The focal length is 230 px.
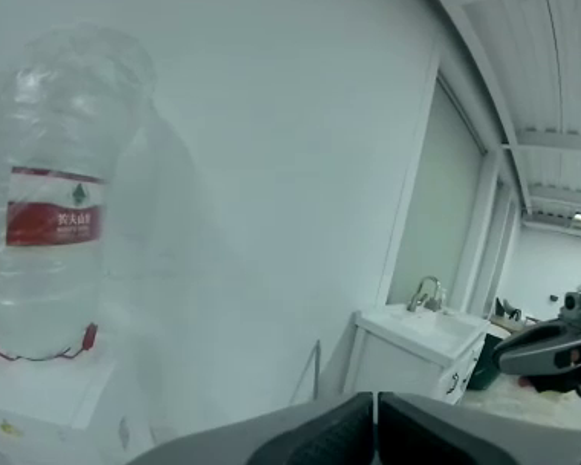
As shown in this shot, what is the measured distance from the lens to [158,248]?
66.2 centimetres

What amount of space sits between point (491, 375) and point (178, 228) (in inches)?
103.18

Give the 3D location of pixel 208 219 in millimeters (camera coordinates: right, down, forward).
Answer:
(-245, -41, 726)

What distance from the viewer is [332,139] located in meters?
0.898

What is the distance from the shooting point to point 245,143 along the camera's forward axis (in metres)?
0.751

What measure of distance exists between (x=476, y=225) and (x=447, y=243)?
0.743 meters

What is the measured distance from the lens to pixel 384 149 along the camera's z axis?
3.403ft

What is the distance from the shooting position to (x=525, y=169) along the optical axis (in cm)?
225.1

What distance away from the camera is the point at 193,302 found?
0.721 metres

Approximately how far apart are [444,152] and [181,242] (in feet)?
6.234

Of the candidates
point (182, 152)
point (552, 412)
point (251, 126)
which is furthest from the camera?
point (552, 412)

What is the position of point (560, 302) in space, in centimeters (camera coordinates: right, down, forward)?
(551.8, 127.0, 249.9)

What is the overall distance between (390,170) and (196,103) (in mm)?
868

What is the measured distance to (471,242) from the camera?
7.005 ft

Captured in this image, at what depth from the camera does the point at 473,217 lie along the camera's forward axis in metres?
2.159

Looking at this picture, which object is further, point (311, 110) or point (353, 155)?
point (353, 155)

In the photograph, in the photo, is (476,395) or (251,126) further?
(476,395)

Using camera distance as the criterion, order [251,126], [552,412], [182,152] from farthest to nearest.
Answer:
[552,412]
[251,126]
[182,152]

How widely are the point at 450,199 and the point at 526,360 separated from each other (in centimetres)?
208.3

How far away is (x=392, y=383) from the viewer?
859 mm

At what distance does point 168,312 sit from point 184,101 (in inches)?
23.45

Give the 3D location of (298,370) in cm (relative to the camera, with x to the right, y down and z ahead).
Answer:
(0.5, 61.9, 94.9)

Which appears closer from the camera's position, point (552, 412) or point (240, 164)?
point (240, 164)
